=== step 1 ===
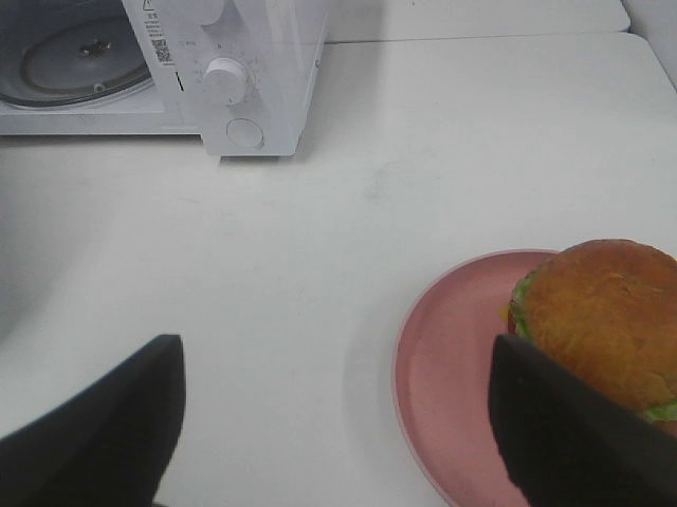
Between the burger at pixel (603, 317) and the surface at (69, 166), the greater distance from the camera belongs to the surface at (69, 166).
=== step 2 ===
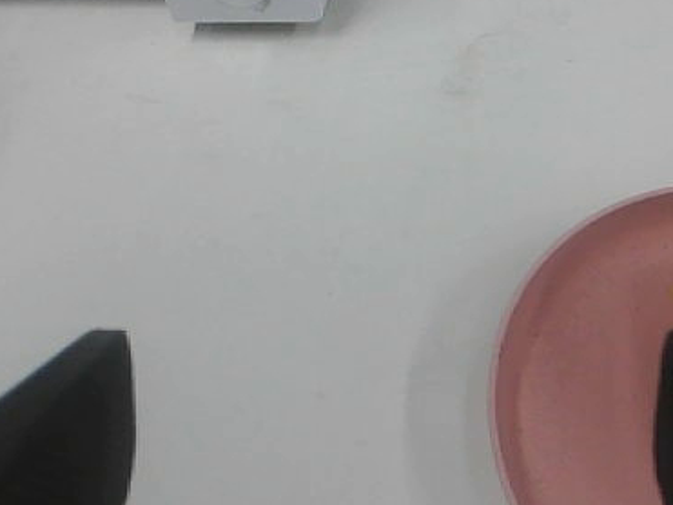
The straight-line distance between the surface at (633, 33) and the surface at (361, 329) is 0.246 m.
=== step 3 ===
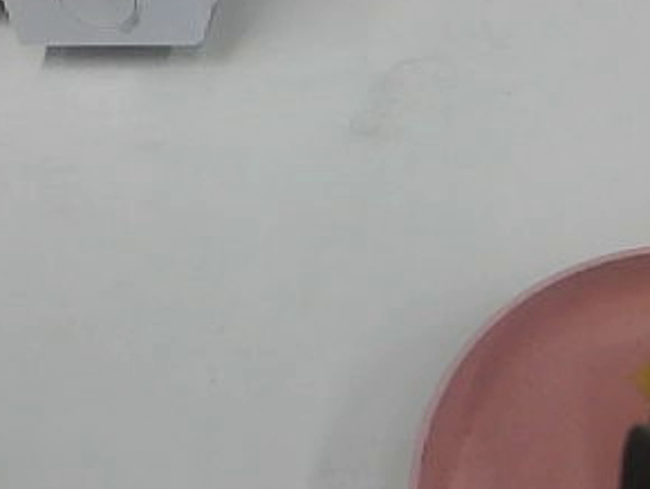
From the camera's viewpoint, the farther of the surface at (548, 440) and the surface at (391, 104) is the surface at (391, 104).
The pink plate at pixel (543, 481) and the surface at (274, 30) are 0.277 m apart.
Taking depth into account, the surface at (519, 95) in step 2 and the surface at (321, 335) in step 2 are 0.180 m apart.
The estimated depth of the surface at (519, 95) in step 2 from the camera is 0.491 m.
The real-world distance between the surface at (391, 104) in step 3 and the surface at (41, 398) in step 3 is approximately 0.208 m.
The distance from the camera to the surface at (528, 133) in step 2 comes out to 0.473 m.
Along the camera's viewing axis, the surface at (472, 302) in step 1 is 0.406 m out.
